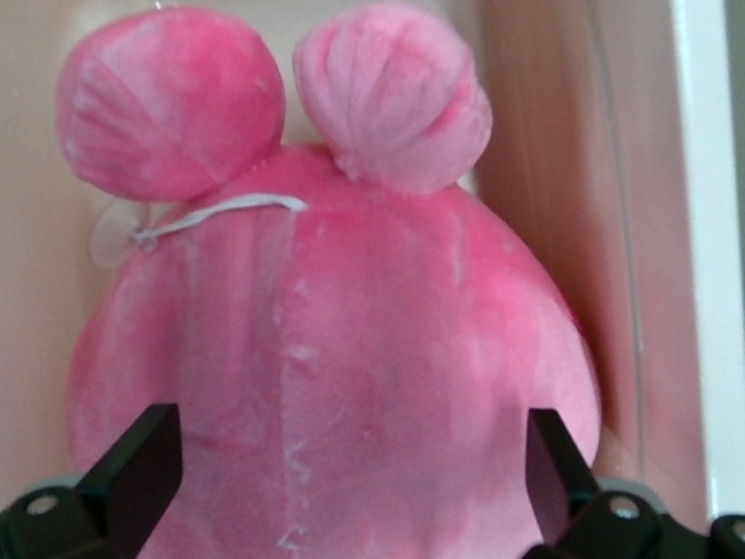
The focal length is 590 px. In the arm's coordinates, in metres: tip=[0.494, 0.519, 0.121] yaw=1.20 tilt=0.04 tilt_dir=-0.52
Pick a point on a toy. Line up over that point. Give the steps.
Toy: pixel (352, 334)
Going straight down, the gripper lands at: (359, 422)
Error right in the picture ≈ -0.002 m
Error up in the picture ≈ 0.024 m
Picture right, in the arm's axes = (cos(yaw), sin(yaw)) = (cos(1.20), sin(1.20)) = (0.362, 0.932)
Picture up, in the arm's axes = (-sin(yaw), cos(yaw)) = (-0.932, 0.362)
Move = error right × picture right + error up × picture up = -0.002 × (0.362, 0.932) + 0.024 × (-0.932, 0.362) = (-0.023, 0.007) m
Target = tip + move = (0.494, 0.519) + (-0.023, 0.007) = (0.471, 0.526) m
Length of the move = √((-0.023)² + 0.007²) = 0.024 m
Lined up already (within 0.02 m)? 0.024 ≥ 0.02, so no
